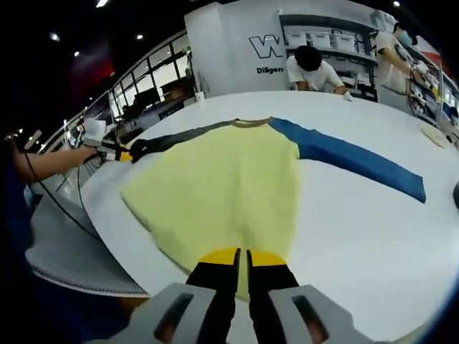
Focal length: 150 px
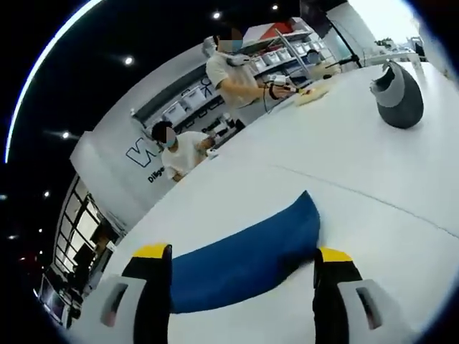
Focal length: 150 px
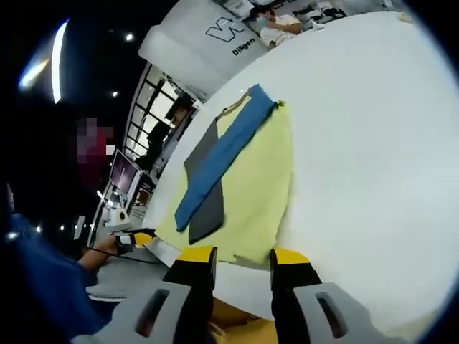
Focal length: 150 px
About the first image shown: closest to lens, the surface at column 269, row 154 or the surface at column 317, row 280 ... The surface at column 317, row 280
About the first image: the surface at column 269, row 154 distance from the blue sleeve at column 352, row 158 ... 6.7 inches
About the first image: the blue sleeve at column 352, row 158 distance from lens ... 9.2 inches
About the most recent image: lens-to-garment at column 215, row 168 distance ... 11.4 inches
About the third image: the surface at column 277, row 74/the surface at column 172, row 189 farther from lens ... The surface at column 172, row 189
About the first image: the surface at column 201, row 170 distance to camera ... 11.7 inches
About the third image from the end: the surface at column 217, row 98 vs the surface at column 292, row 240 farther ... The surface at column 217, row 98
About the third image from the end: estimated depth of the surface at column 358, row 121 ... 15.1 inches
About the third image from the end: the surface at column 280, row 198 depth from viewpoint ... 8.0 inches
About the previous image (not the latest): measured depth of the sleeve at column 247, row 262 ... 6.0 inches
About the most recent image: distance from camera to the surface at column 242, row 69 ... 87.1 inches
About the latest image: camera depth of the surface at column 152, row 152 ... 110.3 inches
